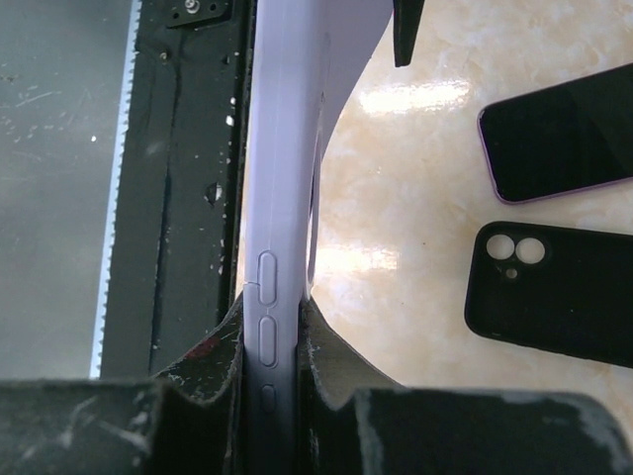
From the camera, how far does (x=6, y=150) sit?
450 millimetres

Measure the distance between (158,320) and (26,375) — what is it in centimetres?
16.4

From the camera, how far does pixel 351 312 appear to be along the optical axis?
1.029 feet

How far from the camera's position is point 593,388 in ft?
0.860

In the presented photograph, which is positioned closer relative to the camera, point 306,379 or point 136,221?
point 306,379

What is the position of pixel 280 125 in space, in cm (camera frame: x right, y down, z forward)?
(-0.7, -2.2, 8.3)

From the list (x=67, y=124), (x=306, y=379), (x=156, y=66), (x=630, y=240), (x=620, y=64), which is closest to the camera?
(x=306, y=379)

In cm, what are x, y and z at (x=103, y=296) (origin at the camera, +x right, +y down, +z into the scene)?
(-19.6, 5.4, 38.0)

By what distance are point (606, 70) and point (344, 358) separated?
0.293 m

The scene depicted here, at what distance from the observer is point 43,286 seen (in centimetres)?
40.4

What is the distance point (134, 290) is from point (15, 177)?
21.0 cm

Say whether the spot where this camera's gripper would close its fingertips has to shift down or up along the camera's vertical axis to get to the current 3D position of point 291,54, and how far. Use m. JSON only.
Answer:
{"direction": "up", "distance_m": 0.056}

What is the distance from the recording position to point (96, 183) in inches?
15.84

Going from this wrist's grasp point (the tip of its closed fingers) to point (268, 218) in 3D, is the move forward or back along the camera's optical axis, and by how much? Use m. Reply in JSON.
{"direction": "back", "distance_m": 0.062}

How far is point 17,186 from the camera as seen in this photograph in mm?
436

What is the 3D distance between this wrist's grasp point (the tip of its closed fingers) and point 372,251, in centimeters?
17.6

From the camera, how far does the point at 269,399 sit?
8.9cm

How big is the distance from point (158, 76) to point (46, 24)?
0.190 metres

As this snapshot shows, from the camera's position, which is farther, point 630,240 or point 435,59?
point 435,59

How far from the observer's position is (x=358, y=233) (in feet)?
1.053

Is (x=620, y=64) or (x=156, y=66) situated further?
(x=156, y=66)

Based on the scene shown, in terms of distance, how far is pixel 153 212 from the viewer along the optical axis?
1.232 feet

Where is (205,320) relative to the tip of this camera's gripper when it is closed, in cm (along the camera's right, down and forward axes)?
(-7.8, 4.7, 19.9)

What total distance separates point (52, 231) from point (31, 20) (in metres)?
0.261

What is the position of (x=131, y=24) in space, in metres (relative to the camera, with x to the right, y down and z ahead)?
(-0.188, -0.216, 0.420)

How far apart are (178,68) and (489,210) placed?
298 millimetres

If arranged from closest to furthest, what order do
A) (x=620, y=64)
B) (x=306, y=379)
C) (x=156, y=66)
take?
(x=306, y=379)
(x=620, y=64)
(x=156, y=66)
